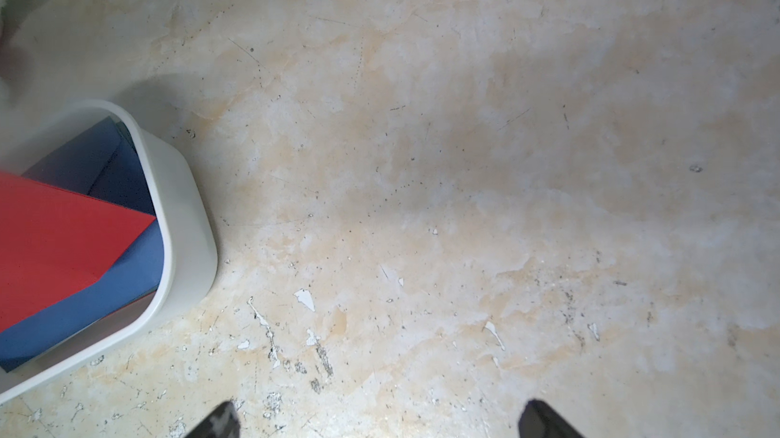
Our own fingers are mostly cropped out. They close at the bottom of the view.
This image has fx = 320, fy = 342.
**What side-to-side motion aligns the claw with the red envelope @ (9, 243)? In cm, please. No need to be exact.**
left by 20 centimeters

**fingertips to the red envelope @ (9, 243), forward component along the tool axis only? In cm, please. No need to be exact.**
9 centimeters

